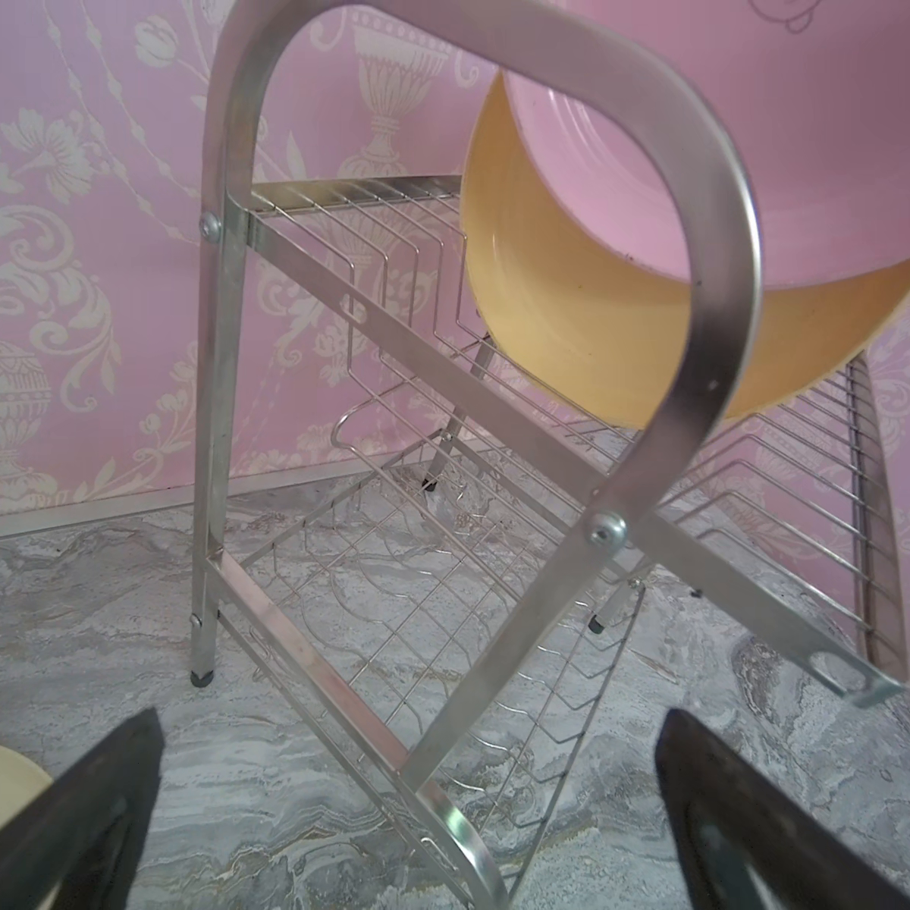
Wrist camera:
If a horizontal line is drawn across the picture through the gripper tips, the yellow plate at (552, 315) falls above it.
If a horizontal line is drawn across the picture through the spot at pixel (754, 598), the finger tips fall below it.
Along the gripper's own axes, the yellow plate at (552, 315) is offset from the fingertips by 3.0 in right, 1.1 in up and 7.8 in forward.
